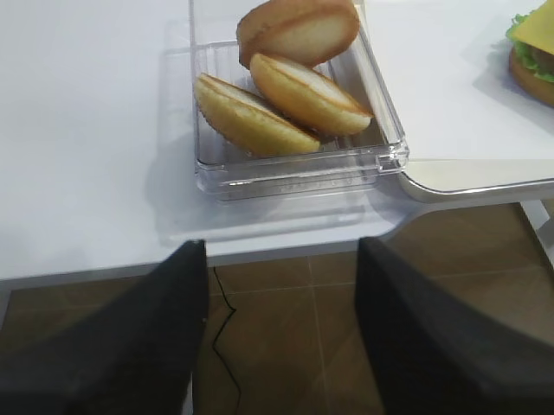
Determine whether point (x=496, y=350) is positioned at a distance of less than 4 cm from the camera. Answer yes or no.
No

Give the depth of point (x=510, y=99) relative to the camera. Give it in cm. Roughly is fine.
About 36 cm from the camera.

At what distance from the camera does point (x=194, y=33) appear? Give it in cm. Roughly is fine.
Looks like 41 cm.

Give me the direct distance from point (x=496, y=350) to point (x=510, y=99). Give it in cm. Roughly is fine.
Around 35 cm.

Let me know the depth of point (x=356, y=156). Give it in cm. Roughly is fine.
26 cm from the camera.

What depth does the camera see point (x=371, y=217) at? Give it in cm. Roughly is fine.
I'd say 30 cm.

